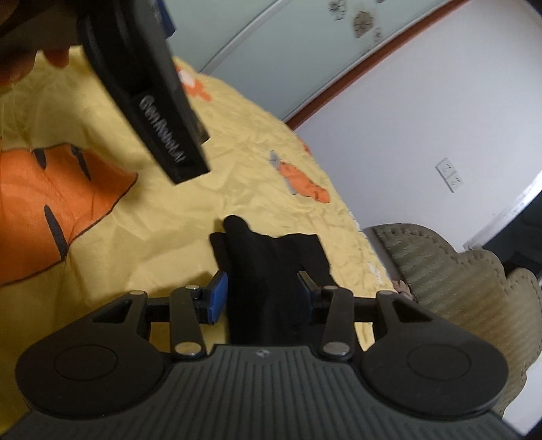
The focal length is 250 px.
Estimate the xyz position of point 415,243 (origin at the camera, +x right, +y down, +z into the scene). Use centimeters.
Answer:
(72.8, 12.2, 109.7)

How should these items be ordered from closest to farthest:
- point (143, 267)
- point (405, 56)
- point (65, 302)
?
point (65, 302)
point (143, 267)
point (405, 56)

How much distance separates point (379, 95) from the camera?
4.214 feet

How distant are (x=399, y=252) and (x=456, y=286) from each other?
1.171ft

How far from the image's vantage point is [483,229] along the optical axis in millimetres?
1020

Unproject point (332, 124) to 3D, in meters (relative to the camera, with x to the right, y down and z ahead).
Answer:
(0.389, -0.576, 1.423)

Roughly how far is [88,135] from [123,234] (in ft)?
0.245

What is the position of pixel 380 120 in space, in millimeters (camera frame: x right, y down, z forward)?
(654, -574, 1293)

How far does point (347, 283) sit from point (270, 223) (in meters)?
0.169

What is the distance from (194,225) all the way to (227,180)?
8.2 cm

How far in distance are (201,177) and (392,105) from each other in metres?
1.460

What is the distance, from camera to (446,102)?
1.095 meters

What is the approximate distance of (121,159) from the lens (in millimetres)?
140

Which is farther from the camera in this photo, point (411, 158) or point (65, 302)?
point (411, 158)

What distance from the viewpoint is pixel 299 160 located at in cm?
51.7

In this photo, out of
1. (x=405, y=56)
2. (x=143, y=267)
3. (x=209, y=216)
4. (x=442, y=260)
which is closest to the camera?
(x=143, y=267)

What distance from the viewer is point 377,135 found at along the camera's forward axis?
1.304m

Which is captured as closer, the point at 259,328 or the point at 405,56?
the point at 259,328

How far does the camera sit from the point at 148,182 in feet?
0.490

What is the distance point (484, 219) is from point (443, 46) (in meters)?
1.117

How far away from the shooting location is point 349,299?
0.087 metres

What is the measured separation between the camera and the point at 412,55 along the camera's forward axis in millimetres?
1147

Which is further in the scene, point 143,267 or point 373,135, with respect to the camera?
point 373,135
